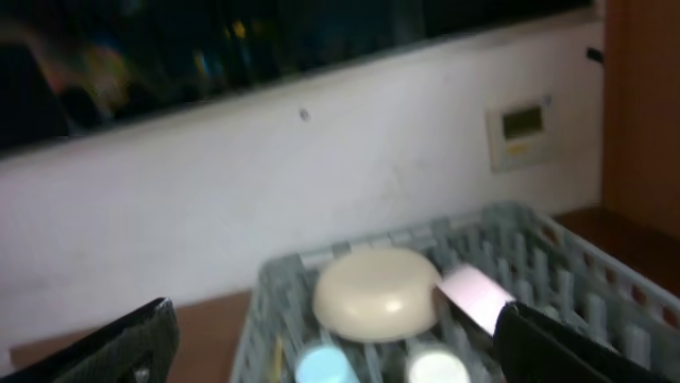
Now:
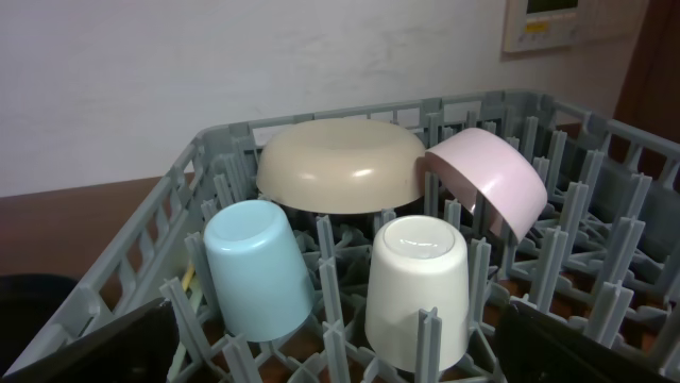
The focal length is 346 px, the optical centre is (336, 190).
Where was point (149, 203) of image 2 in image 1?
[243, 344]
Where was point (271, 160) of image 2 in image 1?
[323, 296]
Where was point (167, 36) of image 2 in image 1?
[230, 190]
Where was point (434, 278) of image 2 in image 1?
out of view
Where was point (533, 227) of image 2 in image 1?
hidden
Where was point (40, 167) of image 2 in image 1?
[132, 296]
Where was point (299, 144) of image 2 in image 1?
[343, 283]
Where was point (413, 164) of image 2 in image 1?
[429, 291]
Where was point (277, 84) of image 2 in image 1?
[315, 214]
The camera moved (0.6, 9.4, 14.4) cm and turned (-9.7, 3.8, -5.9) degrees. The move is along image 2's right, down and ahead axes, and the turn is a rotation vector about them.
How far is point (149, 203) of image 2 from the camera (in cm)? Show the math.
Match in image 1: (243, 344)
Lens distortion: small
With the camera's turn undone = (243, 344) rotated by (9.7, -3.8, 5.9) degrees = (212, 270)
Disparity in y = 270 - 203 = 67 px
Pixels from centre = 270 - 190 = 80 px
Depth = (focal length * move down - pixels from centre * move ahead) / disparity = (346 * 9.4 - 80 * 14.4) / 67 = (3252.4 - 1152) / 67 = 2100.4 / 67 = 31.3 cm
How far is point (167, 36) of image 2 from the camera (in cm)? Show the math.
Match in image 1: (230, 190)
Lens distortion: small
With the camera's turn undone = (230, 190) rotated by (9.7, -3.8, 5.9) degrees = (206, 118)
Disparity in y = 118 - 36 = 82 px
Pixels from centre = 118 - 190 = -72 px
Depth = (focal length * move down - pixels from centre * move ahead) / disparity = (346 * 9.4 - (-72) * 14.4) / 82 = (3252.4 - (-1036.8)) / 82 = 4289.2 / 82 = 52.3 cm
